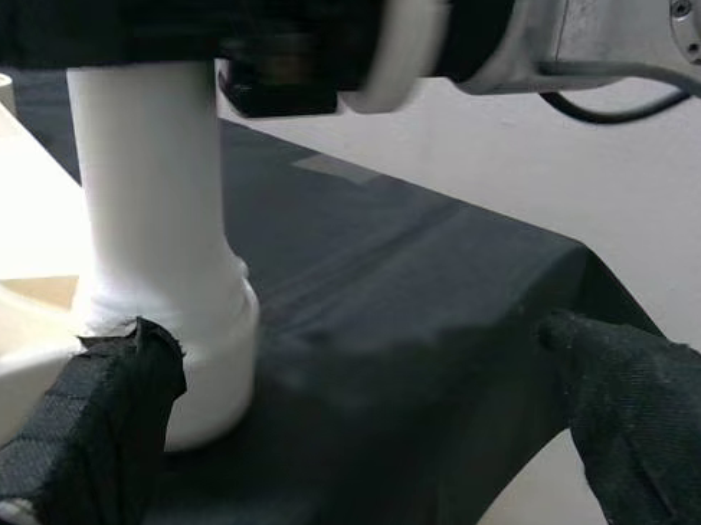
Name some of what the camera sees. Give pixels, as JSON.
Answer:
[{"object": "socket", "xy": [199, 363]}]

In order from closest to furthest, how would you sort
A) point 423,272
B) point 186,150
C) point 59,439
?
point 59,439 < point 186,150 < point 423,272

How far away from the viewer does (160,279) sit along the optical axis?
17.9 centimetres

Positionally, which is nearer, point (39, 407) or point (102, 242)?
point (39, 407)

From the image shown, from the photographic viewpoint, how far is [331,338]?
25.8 centimetres

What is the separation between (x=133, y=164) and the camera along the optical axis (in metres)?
0.160

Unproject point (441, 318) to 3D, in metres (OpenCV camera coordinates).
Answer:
(0.043, 0.027, 0.280)

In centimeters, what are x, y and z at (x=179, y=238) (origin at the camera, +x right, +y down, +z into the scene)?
(-5.2, -0.7, 17.6)

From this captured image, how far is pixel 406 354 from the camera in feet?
0.827

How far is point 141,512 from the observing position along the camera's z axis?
0.265ft

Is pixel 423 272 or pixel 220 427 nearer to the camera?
pixel 220 427

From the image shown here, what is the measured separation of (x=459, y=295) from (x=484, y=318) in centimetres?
2.2

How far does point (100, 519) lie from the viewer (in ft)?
0.227

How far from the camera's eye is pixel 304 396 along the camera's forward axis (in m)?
0.220

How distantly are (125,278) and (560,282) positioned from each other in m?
0.250

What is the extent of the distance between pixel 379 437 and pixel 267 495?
4.8 cm

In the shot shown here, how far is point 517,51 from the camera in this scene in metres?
0.173

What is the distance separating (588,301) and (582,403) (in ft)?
0.934
